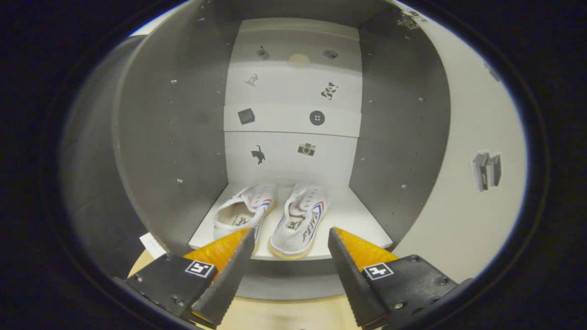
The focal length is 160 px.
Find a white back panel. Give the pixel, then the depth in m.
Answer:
(291, 98), 0.362 m

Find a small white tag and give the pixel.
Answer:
[150,245]

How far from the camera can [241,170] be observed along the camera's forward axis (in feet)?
1.352

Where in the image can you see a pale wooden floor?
(267,318)

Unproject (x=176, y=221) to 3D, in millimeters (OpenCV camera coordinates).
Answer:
(-165, 89, 167)

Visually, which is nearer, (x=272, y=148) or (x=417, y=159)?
(x=417, y=159)

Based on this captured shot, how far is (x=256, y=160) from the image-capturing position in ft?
1.329

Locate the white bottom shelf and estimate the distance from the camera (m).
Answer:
(365,221), 0.279 m

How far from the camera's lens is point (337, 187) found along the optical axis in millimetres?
440

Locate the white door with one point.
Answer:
(467, 176)

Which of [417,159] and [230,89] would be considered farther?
[230,89]

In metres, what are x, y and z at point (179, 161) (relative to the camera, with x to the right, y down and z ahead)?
(-0.164, -0.008, 0.190)

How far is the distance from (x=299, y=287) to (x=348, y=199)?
0.915ft

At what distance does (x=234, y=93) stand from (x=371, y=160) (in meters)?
0.376

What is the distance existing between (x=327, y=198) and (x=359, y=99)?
30.4 centimetres

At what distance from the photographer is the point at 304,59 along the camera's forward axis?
329mm

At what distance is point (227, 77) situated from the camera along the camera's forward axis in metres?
0.327

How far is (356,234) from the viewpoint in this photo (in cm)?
24.0

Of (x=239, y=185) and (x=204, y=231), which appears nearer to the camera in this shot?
(x=204, y=231)

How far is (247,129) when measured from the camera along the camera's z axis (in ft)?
1.241

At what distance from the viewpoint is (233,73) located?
32.5 cm

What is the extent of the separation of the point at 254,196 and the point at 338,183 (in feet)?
0.838
